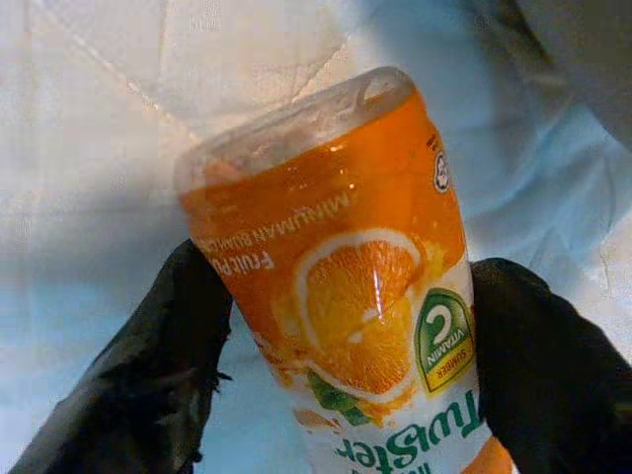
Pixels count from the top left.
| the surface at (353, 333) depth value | 6.9cm |
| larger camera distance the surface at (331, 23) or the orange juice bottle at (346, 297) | the surface at (331, 23) |
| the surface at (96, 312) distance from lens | 9.3cm |
